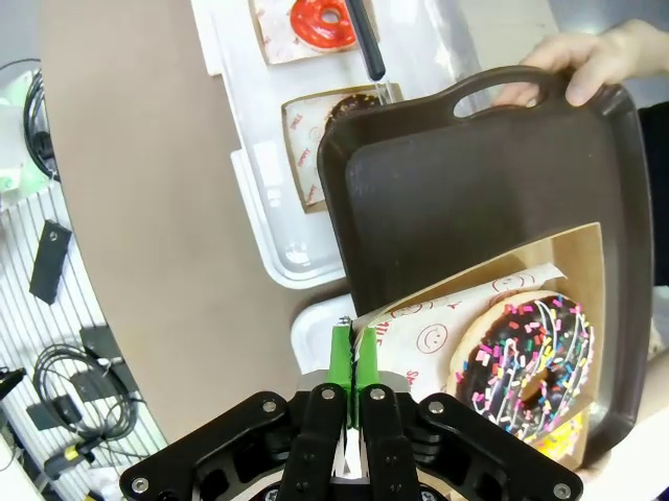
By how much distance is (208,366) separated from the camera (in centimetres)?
48.6

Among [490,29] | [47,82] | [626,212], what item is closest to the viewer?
[626,212]

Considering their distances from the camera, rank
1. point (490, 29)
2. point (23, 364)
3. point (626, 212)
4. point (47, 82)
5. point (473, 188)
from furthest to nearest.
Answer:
1. point (490, 29)
2. point (23, 364)
3. point (47, 82)
4. point (626, 212)
5. point (473, 188)

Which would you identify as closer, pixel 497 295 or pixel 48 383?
pixel 497 295

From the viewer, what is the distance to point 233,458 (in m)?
0.089

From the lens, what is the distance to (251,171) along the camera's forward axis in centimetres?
42.4

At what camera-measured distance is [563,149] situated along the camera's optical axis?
10.66 inches

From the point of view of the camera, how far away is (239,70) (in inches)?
16.02

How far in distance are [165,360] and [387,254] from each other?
0.382m

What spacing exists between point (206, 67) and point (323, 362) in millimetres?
412

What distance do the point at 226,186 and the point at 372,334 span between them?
36.0 centimetres

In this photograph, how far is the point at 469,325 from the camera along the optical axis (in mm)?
165

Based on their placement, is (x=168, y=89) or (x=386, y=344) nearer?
(x=386, y=344)

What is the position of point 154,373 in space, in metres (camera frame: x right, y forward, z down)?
(-0.256, 0.479, 0.161)

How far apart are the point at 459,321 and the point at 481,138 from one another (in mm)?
150

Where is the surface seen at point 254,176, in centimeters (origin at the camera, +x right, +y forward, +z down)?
(-9.5, 43.0, -9.6)

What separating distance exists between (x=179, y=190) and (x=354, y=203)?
0.295 meters

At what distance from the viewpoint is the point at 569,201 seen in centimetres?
28.1

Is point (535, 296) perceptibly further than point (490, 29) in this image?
No

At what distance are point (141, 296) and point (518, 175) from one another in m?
0.456

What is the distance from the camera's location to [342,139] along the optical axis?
0.718 ft

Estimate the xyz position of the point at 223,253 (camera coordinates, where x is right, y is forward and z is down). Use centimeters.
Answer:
(-14.0, 46.1, -0.7)

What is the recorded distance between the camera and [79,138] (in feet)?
1.341
